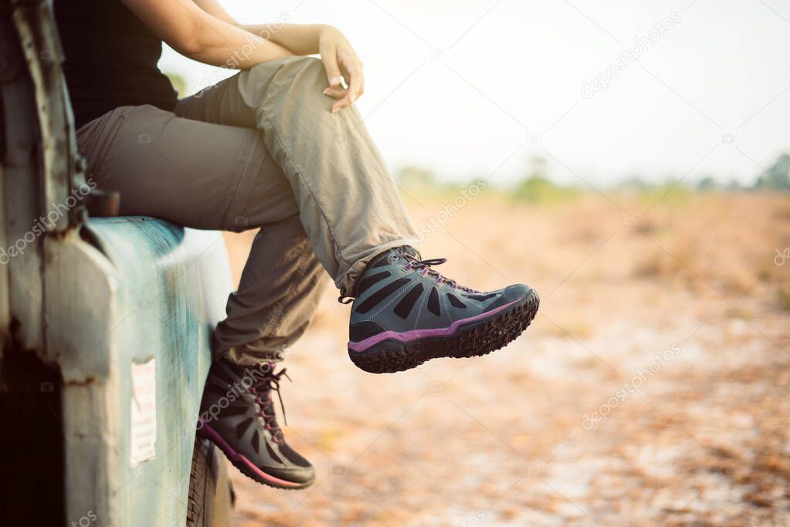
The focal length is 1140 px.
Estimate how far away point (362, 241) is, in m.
1.70
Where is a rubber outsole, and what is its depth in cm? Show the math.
Location: (451, 344)
Edges: (357, 366), (537, 312)
Apparent size = √((537 − 357)² + (366 − 312)²) = 188 px
Real size ≈ 27.7 cm
Distance from the camera = focal length × real size / apparent size = 1140 × 27.7 / 188 = 168.0 cm
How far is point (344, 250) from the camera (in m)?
1.71
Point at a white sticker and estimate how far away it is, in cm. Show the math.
Location: (143, 413)
Edges: (141, 462), (146, 362)
Apparent size = √((146 − 141)² + (462 − 362)²) = 100 px
Real size ≈ 12.5 cm
Distance from the camera = focal length × real size / apparent size = 1140 × 12.5 / 100 = 142.5 cm
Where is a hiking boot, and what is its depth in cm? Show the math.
Location: (429, 314)
Edges: (351, 315), (535, 314)
Apparent size = √((535 − 351)² + (315 − 314)²) = 184 px
Real size ≈ 27.2 cm
Distance from the camera = focal length × real size / apparent size = 1140 × 27.2 / 184 = 168.5 cm
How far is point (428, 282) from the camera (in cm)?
171.6
